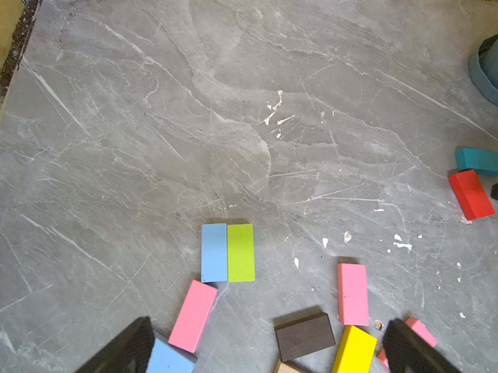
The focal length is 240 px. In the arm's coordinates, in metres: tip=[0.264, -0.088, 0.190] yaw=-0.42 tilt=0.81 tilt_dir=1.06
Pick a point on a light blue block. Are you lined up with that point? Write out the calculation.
Light blue block: at (213, 252)
Where the gripper would land if it went straight down: (249, 301)
Error right in the image ≈ -0.042 m
Error up in the image ≈ 0.049 m
Image right, in the arm's axes = (cos(yaw), sin(yaw)) = (cos(-0.42), sin(-0.42)) = (0.913, -0.408)
Image up, in the arm's axes = (-sin(yaw), cos(yaw)) = (0.408, 0.913)
Move = error right × image right + error up × image up = -0.042 × (0.913, -0.408) + 0.049 × (0.408, 0.913) = (-0.018, 0.062) m
Goal = tip + move = (0.264, -0.088) + (-0.018, 0.062) = (0.246, -0.026) m
Length of the move = √((-0.018)² + 0.062²) = 0.065 m
Lined up (within 0.02 m)? 0.065 ≥ 0.02, so no
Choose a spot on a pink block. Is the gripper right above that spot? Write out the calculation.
Pink block: at (194, 315)
Where the gripper would land if it went straight down: (249, 301)
Error right in the image ≈ -0.058 m
Error up in the image ≈ -0.012 m
Image right, in the arm's axes = (cos(yaw), sin(yaw)) = (cos(-0.42), sin(-0.42)) = (0.913, -0.408)
Image up, in the arm's axes = (-sin(yaw), cos(yaw)) = (0.408, 0.913)
Move = error right × image right + error up × image up = -0.058 × (0.913, -0.408) + (-0.012) × (0.408, 0.913) = (-0.058, 0.013) m
Goal = tip + move = (0.264, -0.088) + (-0.058, 0.013) = (0.206, -0.075) m
Length of the move = √((-0.058)² + 0.013²) = 0.059 m
Lined up (within 0.02 m)? 0.059 ≥ 0.02, so no
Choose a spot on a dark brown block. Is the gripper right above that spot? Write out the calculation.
Dark brown block: at (305, 335)
Where the gripper would land if it went straight down: (249, 301)
Error right in the image ≈ 0.058 m
Error up in the image ≈ -0.031 m
Image right, in the arm's axes = (cos(yaw), sin(yaw)) = (cos(-0.42), sin(-0.42)) = (0.913, -0.408)
Image up, in the arm's axes = (-sin(yaw), cos(yaw)) = (0.408, 0.913)
Move = error right × image right + error up × image up = 0.058 × (0.913, -0.408) + (-0.031) × (0.408, 0.913) = (0.040, -0.052) m
Goal = tip + move = (0.264, -0.088) + (0.040, -0.052) = (0.304, -0.140) m
Length of the move = √(0.040² + (-0.052)²) = 0.066 m
Lined up (within 0.02 m)? 0.066 ≥ 0.02, so no
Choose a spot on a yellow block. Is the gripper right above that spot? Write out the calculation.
Yellow block: at (353, 363)
Where the gripper would land if it went straight down: (249, 301)
Error right in the image ≈ 0.108 m
Error up in the image ≈ -0.056 m
Image right, in the arm's axes = (cos(yaw), sin(yaw)) = (cos(-0.42), sin(-0.42)) = (0.913, -0.408)
Image up, in the arm's axes = (-sin(yaw), cos(yaw)) = (0.408, 0.913)
Move = error right × image right + error up × image up = 0.108 × (0.913, -0.408) + (-0.056) × (0.408, 0.913) = (0.076, -0.095) m
Goal = tip + move = (0.264, -0.088) + (0.076, -0.095) = (0.340, -0.183) m
Length of the move = √(0.076² + (-0.095)²) = 0.122 m
Lined up (within 0.02 m)? 0.122 ≥ 0.02, so no
